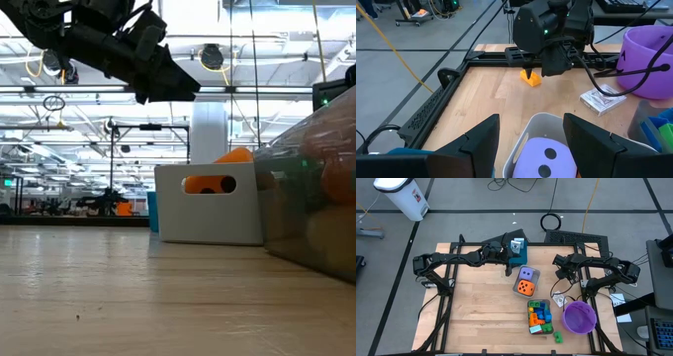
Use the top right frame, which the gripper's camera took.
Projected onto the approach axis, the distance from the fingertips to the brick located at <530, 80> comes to 0.356 metres.
